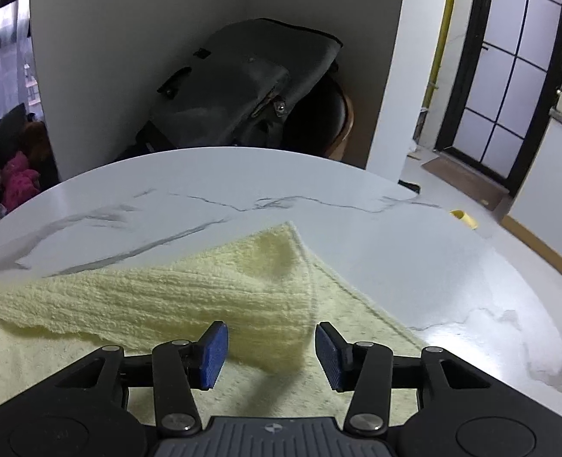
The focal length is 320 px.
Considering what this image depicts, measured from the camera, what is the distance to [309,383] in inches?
6.22

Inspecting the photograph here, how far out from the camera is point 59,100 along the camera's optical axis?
1.926 ft

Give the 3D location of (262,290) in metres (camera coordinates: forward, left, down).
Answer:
(0.168, 0.010, 0.033)

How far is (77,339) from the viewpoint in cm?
15.7

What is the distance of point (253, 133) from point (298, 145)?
3.80 inches

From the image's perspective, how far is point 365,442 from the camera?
0.045 meters

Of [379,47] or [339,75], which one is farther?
[339,75]

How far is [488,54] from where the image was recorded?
5.242 feet

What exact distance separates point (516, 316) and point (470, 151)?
2291 mm

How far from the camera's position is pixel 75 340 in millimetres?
156

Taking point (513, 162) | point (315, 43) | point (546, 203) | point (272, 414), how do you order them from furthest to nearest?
point (513, 162) → point (546, 203) → point (315, 43) → point (272, 414)

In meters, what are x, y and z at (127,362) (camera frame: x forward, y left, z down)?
(0.086, 0.049, 0.042)

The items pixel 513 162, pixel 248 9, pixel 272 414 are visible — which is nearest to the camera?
pixel 272 414

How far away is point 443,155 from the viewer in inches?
86.57

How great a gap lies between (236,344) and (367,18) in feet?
2.300

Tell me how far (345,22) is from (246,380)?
740 millimetres

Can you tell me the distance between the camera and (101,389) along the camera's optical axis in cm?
5.8

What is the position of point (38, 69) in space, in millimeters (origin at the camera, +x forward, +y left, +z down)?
(503, 547, -379)

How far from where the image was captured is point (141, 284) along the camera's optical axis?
0.170 metres

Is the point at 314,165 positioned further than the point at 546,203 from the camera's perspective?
No

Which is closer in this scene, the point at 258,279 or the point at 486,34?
the point at 258,279

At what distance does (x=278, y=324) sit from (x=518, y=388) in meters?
0.181

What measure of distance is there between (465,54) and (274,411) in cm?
240.1
